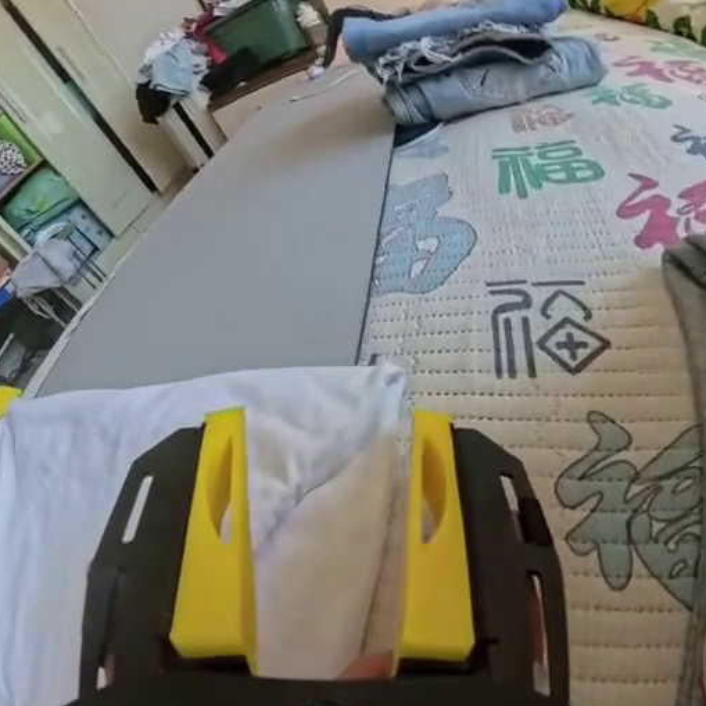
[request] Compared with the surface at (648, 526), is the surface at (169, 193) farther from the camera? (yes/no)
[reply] Yes
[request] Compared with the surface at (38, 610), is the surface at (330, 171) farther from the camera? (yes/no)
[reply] Yes
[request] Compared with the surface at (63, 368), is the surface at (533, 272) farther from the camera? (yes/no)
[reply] No
